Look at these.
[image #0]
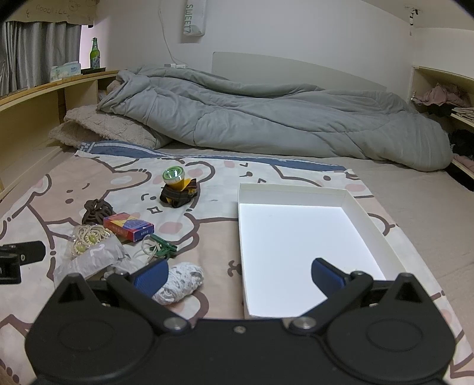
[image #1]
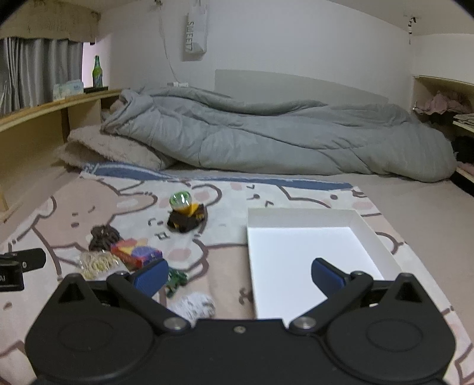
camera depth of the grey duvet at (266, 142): 83 centimeters
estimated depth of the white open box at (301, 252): 43 centimeters
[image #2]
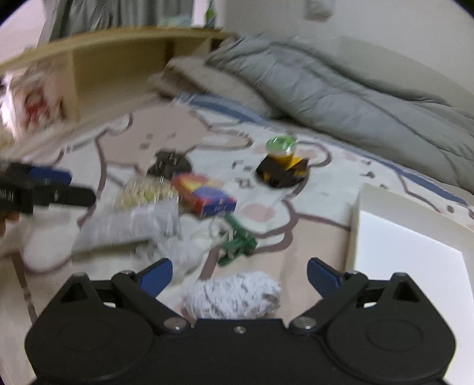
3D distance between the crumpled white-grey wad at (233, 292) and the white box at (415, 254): 29 centimeters
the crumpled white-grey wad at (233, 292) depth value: 17 centimeters
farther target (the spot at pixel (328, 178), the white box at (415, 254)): the spot at pixel (328, 178)
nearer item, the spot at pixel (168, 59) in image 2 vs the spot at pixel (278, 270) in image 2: the spot at pixel (278, 270) in image 2
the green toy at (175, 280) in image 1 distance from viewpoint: 33 centimeters
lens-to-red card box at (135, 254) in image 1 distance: 36 centimeters
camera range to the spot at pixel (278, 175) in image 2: 36 centimeters
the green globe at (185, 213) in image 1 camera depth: 48 centimeters
